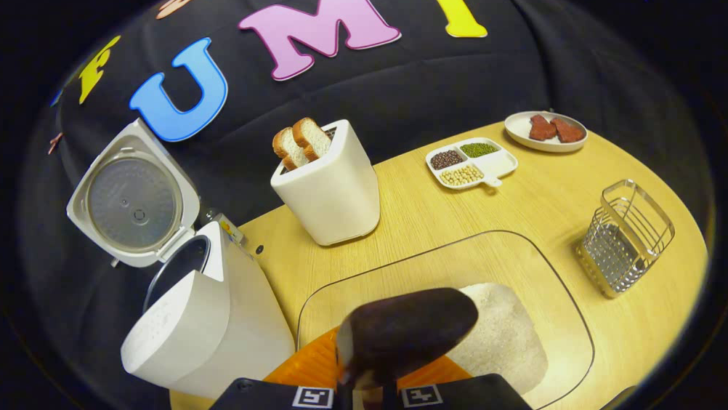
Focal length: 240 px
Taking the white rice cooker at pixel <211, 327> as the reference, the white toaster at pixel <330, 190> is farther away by 0.17 m.
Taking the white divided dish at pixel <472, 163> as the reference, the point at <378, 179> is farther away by 0.11 m.
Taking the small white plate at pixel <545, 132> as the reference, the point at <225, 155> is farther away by 0.15 m.
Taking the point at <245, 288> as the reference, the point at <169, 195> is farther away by 0.05 m.
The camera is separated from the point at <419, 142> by 0.65 m.
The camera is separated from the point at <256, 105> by 0.49 m.
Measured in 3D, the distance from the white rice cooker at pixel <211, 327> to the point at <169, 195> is 0.28 m.
